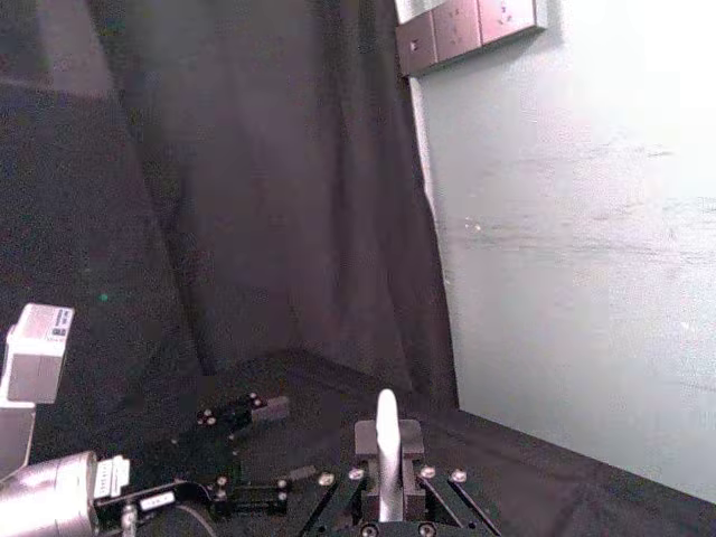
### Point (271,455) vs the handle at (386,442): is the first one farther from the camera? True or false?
true

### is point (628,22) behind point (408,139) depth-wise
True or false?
false

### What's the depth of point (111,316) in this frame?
roughly 27.1 inches

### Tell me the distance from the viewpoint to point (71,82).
roughly 24.5 inches

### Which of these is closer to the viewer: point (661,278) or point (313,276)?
point (661,278)

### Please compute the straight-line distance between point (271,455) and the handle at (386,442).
roughly 17.3 inches

